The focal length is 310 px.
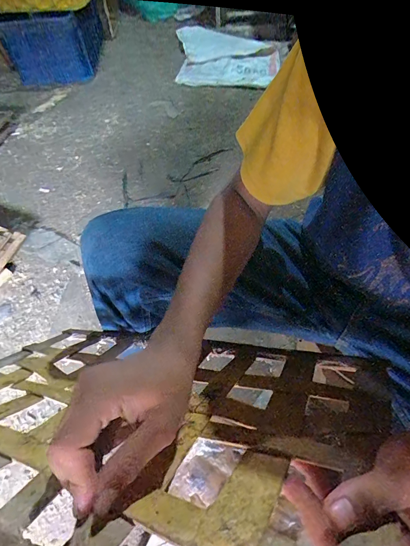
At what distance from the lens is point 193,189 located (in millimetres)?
1232

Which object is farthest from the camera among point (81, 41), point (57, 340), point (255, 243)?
point (81, 41)

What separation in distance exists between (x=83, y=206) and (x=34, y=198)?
21.6cm

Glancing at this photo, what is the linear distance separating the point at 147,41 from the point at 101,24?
0.358m

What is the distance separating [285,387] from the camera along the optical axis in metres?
0.329

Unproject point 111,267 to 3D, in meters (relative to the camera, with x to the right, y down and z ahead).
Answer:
(-0.122, -0.007, 0.400)

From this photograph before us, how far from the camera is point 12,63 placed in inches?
62.73

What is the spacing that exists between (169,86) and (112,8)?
0.451 metres

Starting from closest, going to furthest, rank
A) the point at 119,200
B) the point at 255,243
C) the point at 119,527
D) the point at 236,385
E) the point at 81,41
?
the point at 119,527, the point at 236,385, the point at 255,243, the point at 119,200, the point at 81,41

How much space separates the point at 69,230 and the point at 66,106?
790 mm

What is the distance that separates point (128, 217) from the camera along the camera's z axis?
40.6cm

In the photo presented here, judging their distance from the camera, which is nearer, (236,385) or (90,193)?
(236,385)

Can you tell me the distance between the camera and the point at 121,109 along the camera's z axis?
4.908ft

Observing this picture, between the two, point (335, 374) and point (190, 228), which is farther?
point (190, 228)

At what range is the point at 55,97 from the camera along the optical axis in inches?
60.50

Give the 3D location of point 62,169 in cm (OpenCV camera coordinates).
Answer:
(-61.9, -45.0, 134.1)

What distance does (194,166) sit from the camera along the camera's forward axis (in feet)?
4.302

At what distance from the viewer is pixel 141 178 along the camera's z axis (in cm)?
127.5

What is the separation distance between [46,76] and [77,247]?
1.004m

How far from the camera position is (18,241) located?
1055 mm

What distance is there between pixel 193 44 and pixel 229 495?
199.2 centimetres

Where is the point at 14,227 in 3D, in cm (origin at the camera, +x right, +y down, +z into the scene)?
(-70.9, -17.0, 115.3)

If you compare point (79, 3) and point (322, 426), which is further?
point (79, 3)
